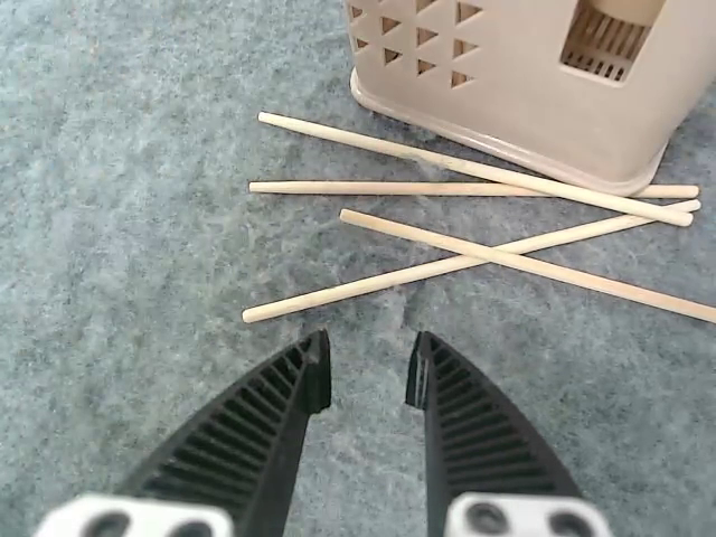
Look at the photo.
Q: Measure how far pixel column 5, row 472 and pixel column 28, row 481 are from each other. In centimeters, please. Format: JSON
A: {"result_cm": 1.1}
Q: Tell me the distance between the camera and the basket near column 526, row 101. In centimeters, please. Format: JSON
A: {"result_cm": 19.5}
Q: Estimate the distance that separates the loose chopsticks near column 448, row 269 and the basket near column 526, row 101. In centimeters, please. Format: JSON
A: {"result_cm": 7.2}
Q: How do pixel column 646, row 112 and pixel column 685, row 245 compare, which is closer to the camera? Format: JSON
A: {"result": "pixel column 646, row 112"}
